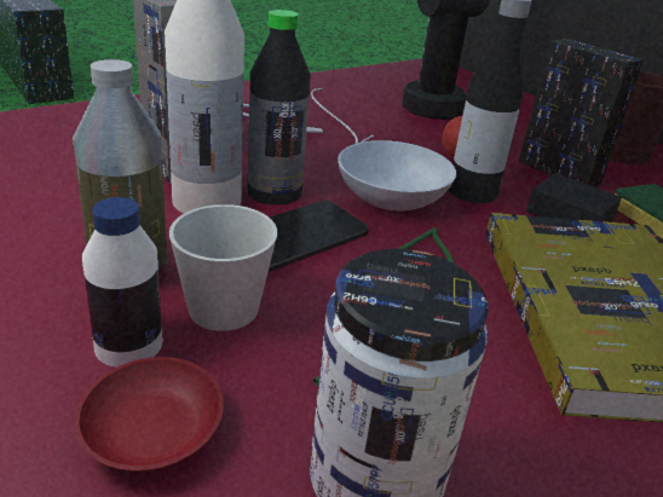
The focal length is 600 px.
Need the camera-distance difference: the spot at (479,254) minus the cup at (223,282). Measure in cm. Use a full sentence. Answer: The range offset of the spot at (479,254) beyond the cup at (223,282) is 17.0 centimetres.
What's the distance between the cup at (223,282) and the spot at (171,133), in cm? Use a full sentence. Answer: The Euclidean distance from the cup at (223,282) to the spot at (171,133) measures 22.2 centimetres.
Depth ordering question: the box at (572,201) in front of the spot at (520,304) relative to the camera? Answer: No
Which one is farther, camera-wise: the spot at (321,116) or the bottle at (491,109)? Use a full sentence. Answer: Comparing the bottle at (491,109) and the spot at (321,116), the more distant object is the spot at (321,116).
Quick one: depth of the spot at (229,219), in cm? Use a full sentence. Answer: The depth of the spot at (229,219) is 51.3 centimetres.
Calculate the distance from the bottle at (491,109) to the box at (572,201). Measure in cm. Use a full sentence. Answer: The bottle at (491,109) and the box at (572,201) are 13.8 centimetres apart.
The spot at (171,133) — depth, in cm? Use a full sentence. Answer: The spot at (171,133) appears at a camera distance of 60.5 centimetres.
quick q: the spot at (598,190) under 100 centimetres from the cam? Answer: Yes
